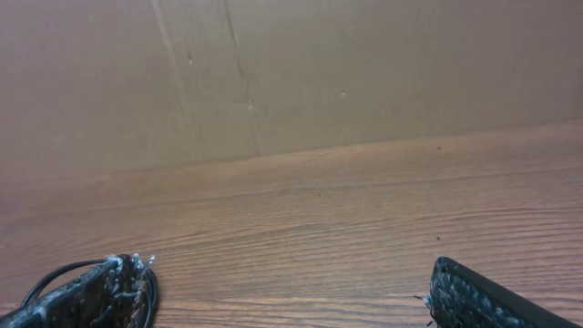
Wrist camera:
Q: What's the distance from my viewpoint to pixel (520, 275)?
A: 11.0 inches
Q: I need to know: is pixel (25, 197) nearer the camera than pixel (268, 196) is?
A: no
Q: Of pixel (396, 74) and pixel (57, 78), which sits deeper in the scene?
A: pixel (57, 78)
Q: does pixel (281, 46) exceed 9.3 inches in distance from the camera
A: yes
